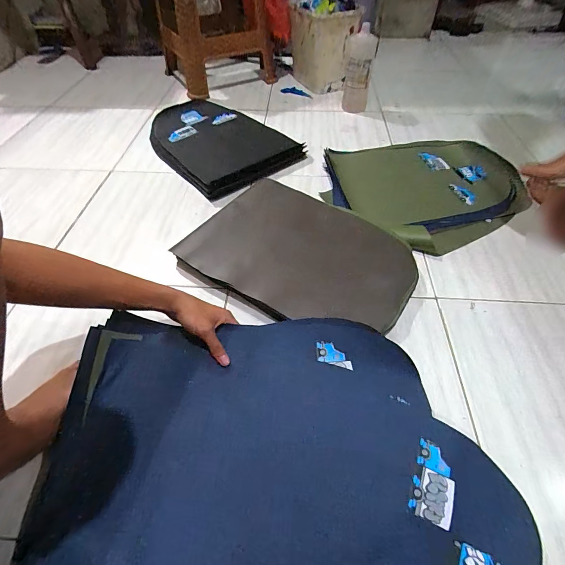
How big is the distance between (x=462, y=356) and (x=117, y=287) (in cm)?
53.9

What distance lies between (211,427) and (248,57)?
136.9 cm

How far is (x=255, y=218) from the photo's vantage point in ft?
2.369

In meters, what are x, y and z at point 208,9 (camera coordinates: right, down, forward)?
(-0.303, -1.119, 1.321)

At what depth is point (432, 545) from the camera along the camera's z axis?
1.220ft

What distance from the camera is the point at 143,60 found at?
134.5cm

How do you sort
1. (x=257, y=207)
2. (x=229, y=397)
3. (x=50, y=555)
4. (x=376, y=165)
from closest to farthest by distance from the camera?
(x=50, y=555)
(x=229, y=397)
(x=257, y=207)
(x=376, y=165)

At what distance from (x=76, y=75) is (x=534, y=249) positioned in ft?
5.851

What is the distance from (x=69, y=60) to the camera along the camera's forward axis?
136.1cm

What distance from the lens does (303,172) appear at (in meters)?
0.865

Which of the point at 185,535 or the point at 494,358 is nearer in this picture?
the point at 185,535

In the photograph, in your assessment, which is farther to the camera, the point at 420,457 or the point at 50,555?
the point at 420,457

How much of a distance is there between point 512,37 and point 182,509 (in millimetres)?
2388

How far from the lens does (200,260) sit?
0.620m

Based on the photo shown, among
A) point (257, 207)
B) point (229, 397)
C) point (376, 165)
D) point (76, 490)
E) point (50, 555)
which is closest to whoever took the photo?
point (50, 555)

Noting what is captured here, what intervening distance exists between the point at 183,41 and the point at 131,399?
1.187 meters

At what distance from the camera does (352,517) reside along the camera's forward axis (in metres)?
0.395

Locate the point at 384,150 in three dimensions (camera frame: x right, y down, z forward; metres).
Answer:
(0.289, -0.372, 0.910)

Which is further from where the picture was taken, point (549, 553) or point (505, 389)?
point (505, 389)

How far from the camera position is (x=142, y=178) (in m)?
0.831

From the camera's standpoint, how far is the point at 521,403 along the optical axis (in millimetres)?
478

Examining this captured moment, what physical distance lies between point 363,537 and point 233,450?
0.190m

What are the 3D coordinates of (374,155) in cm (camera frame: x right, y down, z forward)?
(26.2, -36.0, 91.4)
